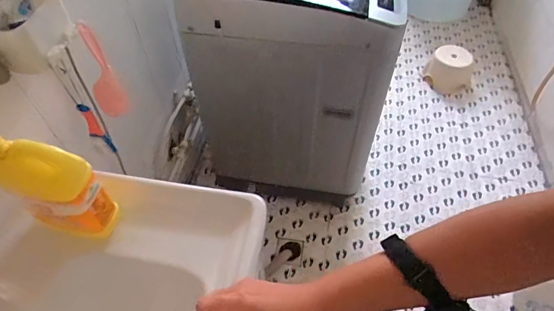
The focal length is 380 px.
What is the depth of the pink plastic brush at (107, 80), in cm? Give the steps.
Edge pixels: (76, 23), (122, 115)
Actual span parallel to the image plane ≈ 21.1 cm
Span in the image = √((122 − 76)² + (115 − 23)²) = 103 px
Distance = focal length × actual span / span in the image = 380 × 21.1 / 103 = 77.8 cm
